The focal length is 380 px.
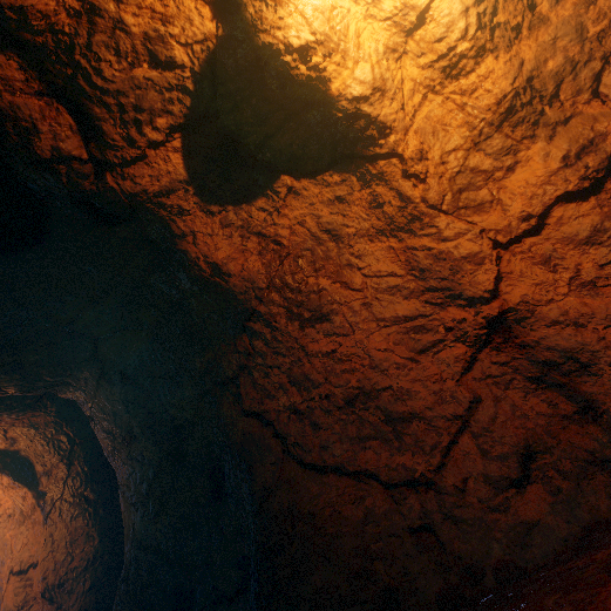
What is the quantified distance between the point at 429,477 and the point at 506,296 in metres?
1.82

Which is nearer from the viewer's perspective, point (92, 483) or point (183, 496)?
point (183, 496)

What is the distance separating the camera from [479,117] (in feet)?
12.2

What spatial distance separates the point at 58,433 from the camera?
6.73 meters

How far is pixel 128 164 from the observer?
3.83 metres

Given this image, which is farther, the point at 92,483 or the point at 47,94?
the point at 92,483

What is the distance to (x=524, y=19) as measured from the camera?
12.0ft

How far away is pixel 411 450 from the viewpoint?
12.2ft

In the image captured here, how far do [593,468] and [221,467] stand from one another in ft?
13.4

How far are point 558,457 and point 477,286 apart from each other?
1.62m

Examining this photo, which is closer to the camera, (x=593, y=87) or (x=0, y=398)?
(x=593, y=87)

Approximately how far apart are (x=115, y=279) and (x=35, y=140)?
229 centimetres

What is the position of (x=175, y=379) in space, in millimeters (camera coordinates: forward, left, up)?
(5787, 2077, -1183)

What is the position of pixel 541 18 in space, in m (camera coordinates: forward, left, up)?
(3.68, -2.12, 2.59)

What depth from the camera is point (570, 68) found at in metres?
3.70

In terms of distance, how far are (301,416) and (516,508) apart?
7.13 feet

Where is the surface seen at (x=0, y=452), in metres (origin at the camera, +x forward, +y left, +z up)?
(7.09, 6.21, -2.99)

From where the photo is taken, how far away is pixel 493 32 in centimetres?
349

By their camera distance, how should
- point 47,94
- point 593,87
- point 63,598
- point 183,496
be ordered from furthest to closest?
1. point 63,598
2. point 183,496
3. point 593,87
4. point 47,94

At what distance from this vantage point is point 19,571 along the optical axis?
22.5 ft

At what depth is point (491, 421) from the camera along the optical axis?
3554 millimetres

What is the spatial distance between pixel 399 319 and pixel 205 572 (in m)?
4.03

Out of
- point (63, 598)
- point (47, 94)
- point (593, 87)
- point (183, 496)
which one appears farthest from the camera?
point (63, 598)
